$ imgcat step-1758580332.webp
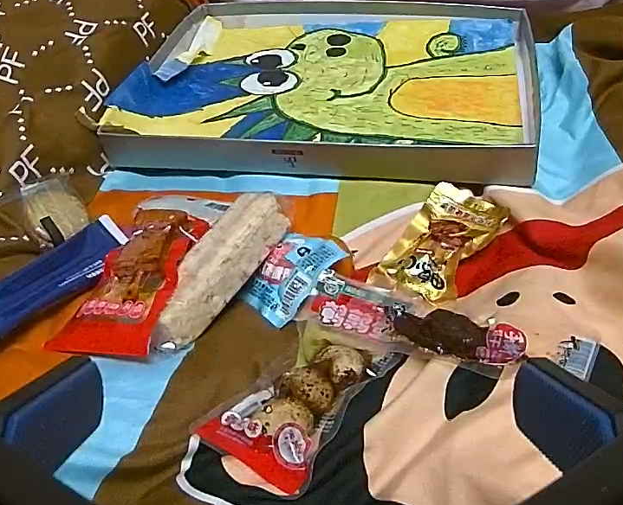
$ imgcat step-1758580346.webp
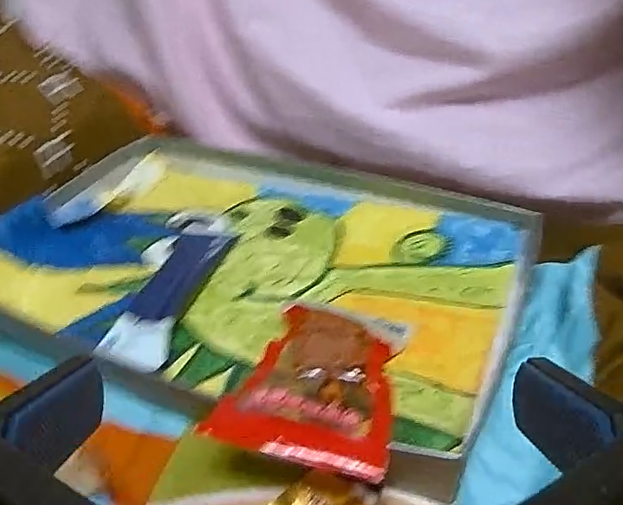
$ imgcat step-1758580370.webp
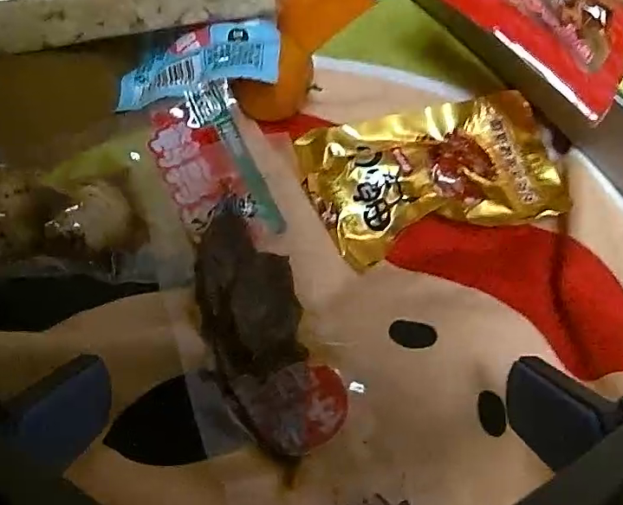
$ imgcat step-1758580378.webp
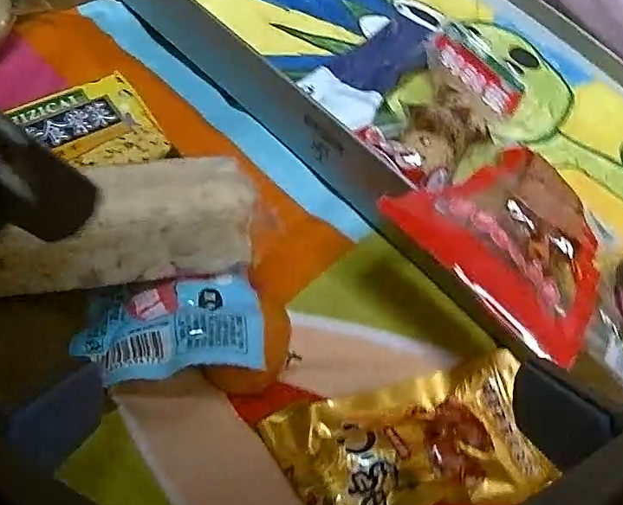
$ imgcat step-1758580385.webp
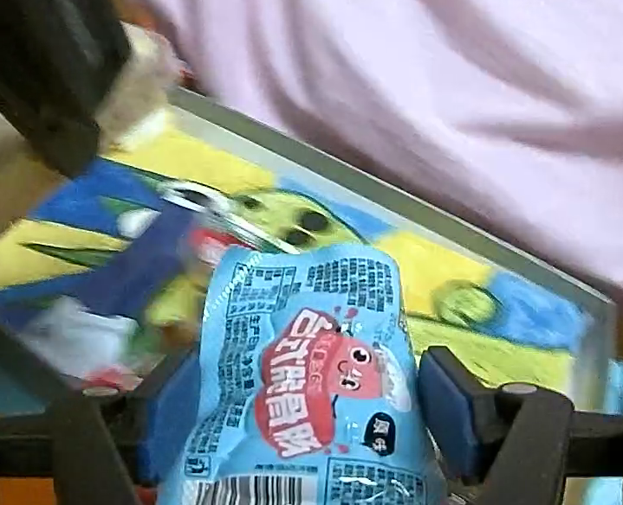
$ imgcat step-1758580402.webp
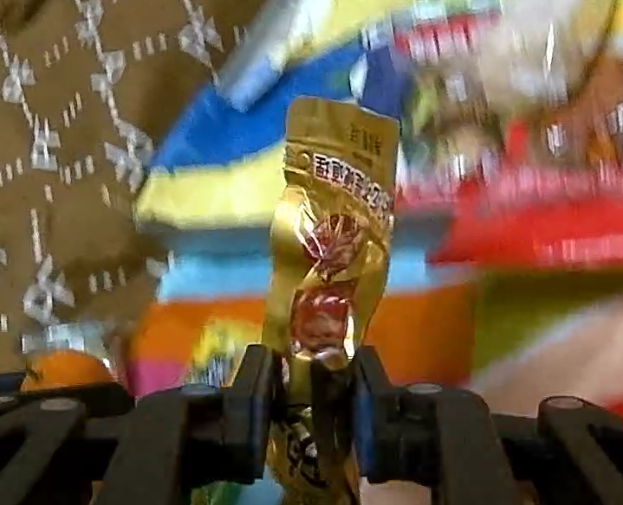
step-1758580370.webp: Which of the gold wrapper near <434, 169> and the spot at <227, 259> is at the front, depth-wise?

the spot at <227, 259>

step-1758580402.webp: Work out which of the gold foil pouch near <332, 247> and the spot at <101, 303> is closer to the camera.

the gold foil pouch near <332, 247>

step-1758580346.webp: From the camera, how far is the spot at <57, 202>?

48.1 centimeters

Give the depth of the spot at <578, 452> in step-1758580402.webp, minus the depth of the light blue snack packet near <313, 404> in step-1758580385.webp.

-5.0 centimeters

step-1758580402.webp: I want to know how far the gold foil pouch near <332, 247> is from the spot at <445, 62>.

20.3 centimeters

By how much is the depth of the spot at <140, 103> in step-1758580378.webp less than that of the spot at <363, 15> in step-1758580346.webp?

28.6 centimeters

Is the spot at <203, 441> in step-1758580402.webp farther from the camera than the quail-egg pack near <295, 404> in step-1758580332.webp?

no

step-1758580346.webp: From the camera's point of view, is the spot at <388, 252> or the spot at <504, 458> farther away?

the spot at <388, 252>

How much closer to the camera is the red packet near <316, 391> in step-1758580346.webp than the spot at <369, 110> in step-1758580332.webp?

24.1 centimeters

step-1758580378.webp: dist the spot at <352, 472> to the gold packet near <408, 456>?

2.1 centimeters

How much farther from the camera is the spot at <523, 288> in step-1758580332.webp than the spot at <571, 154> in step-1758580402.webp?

17.7 centimeters

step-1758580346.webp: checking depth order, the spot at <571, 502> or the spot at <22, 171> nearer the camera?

the spot at <571, 502>

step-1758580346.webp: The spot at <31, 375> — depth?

36.1 centimeters

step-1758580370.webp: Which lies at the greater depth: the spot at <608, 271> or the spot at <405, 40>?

the spot at <405, 40>

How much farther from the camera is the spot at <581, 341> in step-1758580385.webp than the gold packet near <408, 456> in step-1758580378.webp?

14.2 centimeters

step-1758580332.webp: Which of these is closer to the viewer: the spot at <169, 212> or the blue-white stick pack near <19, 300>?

the blue-white stick pack near <19, 300>

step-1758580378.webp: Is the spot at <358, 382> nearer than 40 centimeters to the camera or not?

yes

